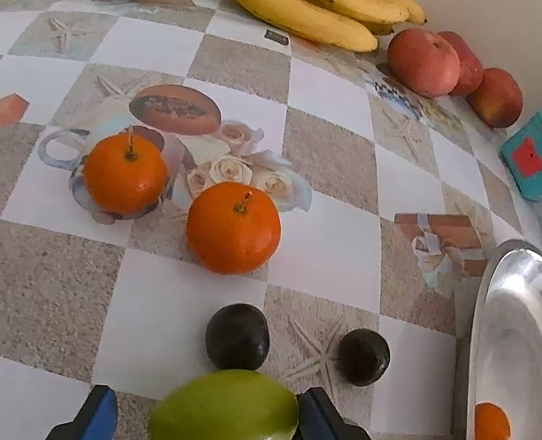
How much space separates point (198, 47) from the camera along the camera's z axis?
0.231 metres

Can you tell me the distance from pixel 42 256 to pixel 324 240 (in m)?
0.141

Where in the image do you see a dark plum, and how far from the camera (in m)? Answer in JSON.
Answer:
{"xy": [236, 337], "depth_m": 0.123}

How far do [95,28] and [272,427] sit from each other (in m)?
0.277

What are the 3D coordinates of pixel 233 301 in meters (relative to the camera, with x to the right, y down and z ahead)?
(-0.017, 0.036, 0.153)

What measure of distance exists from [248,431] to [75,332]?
3.19 inches

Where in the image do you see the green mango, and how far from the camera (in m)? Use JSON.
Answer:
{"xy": [223, 420], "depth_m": 0.099}

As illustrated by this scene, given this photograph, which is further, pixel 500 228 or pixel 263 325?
pixel 500 228

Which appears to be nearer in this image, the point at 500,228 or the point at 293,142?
the point at 293,142

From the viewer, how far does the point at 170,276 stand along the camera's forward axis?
0.484ft

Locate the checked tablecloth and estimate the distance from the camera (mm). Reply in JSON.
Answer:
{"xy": [29, 297], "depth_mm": 120}

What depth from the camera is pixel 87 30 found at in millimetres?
209

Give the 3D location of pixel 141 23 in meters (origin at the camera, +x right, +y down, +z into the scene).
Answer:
(-0.089, -0.159, 0.229)

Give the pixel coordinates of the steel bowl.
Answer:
[540,331]

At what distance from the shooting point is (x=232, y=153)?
0.193 metres

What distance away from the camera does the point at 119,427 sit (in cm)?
10.9

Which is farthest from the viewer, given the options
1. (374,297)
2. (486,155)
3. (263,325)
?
(486,155)

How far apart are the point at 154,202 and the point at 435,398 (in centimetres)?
18.7

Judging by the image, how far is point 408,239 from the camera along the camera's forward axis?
21.3cm

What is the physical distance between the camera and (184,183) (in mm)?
173

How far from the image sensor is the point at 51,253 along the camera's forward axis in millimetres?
132
